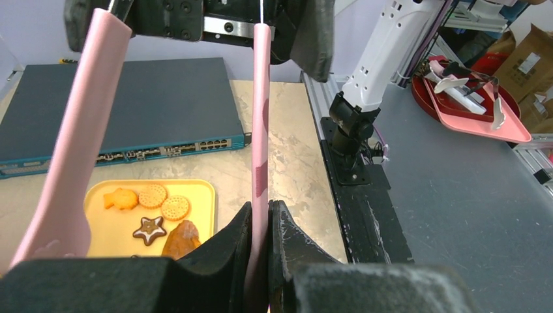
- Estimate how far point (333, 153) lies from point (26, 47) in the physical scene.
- Roughly 31.1 inches
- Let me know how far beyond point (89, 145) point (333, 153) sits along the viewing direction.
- Roughly 20.1 inches
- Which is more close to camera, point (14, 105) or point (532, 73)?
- Point (14, 105)
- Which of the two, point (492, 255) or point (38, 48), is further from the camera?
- Point (38, 48)
